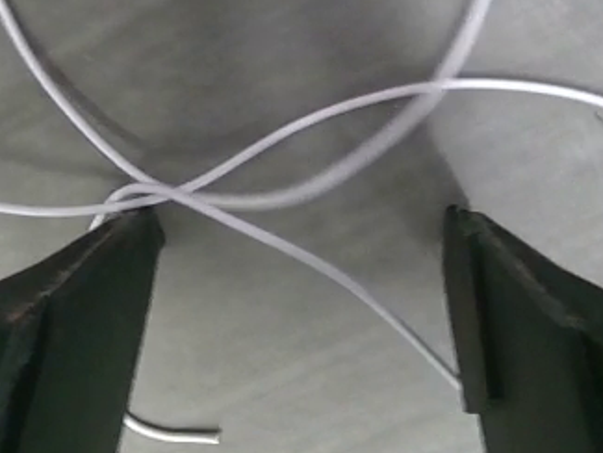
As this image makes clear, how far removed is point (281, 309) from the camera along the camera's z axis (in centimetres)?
16.1

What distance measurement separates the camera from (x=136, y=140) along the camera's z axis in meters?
0.145

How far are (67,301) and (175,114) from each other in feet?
0.175

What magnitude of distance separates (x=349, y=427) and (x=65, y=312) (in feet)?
0.302

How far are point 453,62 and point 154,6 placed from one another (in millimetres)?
58

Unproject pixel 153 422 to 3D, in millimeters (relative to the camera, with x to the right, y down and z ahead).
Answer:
(-34, 45, 174)

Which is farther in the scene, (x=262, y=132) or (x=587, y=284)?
(x=262, y=132)

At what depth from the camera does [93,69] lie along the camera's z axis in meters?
0.139

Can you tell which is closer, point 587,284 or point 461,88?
point 587,284

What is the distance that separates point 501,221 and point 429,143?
23 millimetres

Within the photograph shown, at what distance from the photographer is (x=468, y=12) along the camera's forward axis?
133 mm

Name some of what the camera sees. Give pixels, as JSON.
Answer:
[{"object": "thin white cable", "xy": [271, 162]}]

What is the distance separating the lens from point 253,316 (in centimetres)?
16.2

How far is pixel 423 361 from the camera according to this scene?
16.6 centimetres

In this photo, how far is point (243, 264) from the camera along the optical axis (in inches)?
6.15

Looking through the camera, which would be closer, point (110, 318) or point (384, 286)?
point (110, 318)

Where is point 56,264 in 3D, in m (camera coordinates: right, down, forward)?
(-0.037, 0.006, 0.110)

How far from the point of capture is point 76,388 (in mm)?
107
